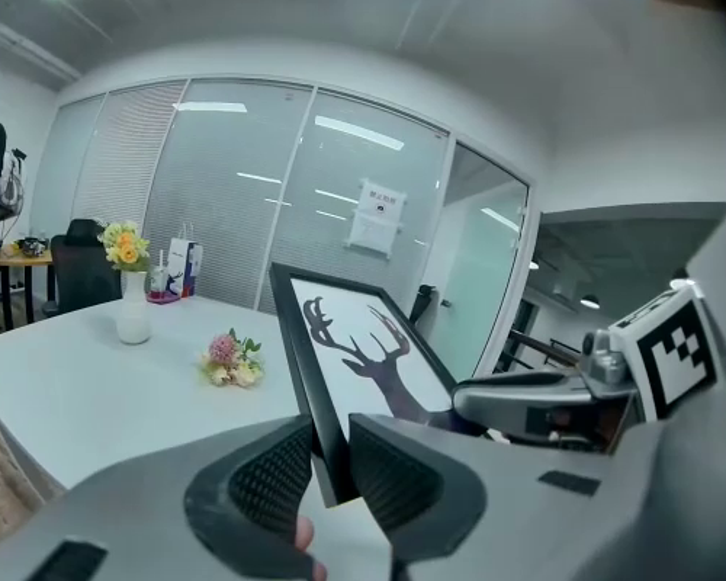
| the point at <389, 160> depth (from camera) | 146 cm |
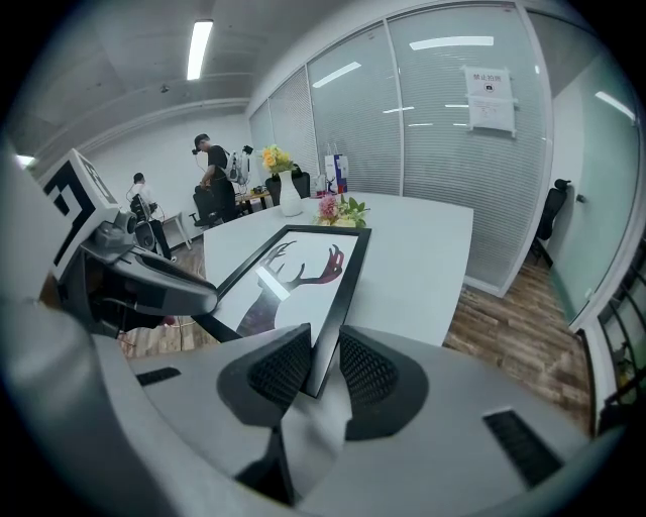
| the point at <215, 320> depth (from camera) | 12 cm |
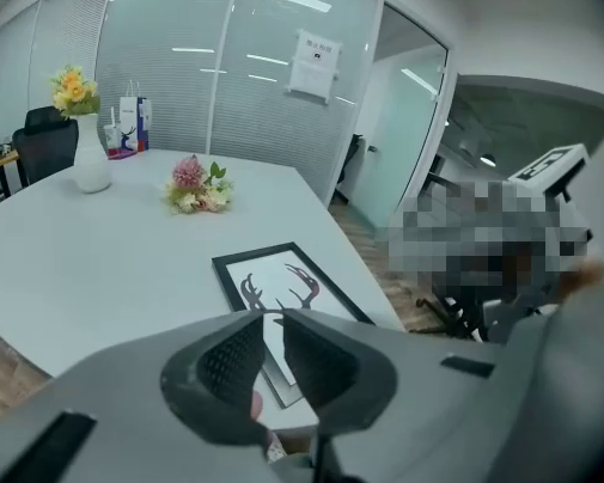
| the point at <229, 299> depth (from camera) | 20 cm |
